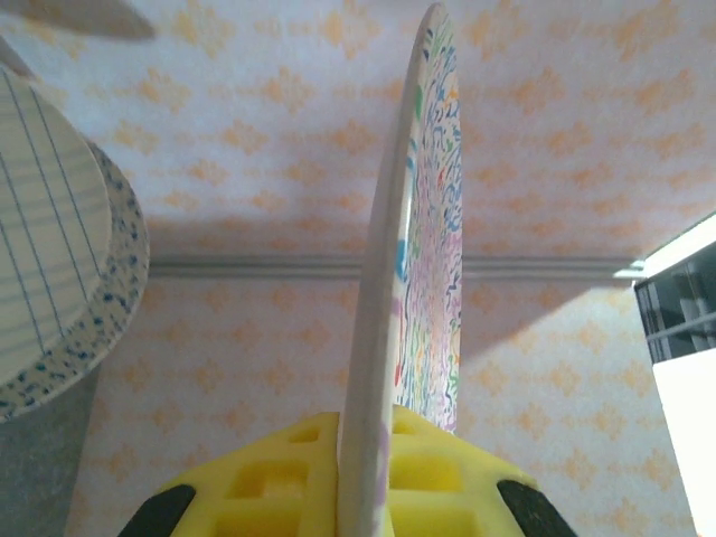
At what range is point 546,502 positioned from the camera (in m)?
0.058

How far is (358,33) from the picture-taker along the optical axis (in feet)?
1.207

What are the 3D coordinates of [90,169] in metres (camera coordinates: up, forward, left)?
(0.073, 0.317, 0.190)

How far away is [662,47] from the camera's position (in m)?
0.375

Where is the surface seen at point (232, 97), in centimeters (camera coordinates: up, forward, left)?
(17.3, 44.0, 12.1)

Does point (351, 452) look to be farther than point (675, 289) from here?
No

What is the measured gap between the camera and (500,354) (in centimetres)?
77.1

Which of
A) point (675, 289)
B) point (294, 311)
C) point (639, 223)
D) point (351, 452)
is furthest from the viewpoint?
point (675, 289)

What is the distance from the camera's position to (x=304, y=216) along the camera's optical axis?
2.198 ft

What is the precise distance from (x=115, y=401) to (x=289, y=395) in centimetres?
29.7

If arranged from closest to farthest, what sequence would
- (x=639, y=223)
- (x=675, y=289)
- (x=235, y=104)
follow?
(x=235, y=104), (x=639, y=223), (x=675, y=289)

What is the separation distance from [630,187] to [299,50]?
46.6 centimetres

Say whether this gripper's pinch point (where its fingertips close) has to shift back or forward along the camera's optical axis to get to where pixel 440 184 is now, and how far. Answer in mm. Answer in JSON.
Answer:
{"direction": "forward", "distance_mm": 76}

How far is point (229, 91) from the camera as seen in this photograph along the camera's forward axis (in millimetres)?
432

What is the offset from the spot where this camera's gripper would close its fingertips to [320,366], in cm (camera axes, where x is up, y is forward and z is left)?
(-13.4, 67.5, 5.7)

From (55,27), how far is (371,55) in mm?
267

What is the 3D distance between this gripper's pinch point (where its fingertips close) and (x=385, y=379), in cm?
3.0

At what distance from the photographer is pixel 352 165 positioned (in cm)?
54.6

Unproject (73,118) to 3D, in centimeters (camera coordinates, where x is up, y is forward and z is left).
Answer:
(16.2, 46.7, 29.9)

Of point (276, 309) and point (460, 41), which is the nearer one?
point (460, 41)

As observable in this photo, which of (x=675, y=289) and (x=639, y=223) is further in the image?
(x=675, y=289)

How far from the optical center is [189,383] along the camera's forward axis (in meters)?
0.758

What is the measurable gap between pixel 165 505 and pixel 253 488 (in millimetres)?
13

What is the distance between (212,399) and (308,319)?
213mm

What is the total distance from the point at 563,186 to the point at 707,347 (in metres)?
2.509

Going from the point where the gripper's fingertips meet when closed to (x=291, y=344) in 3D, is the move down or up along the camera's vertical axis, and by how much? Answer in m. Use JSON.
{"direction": "down", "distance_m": 0.098}

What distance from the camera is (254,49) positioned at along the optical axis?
38.4 cm
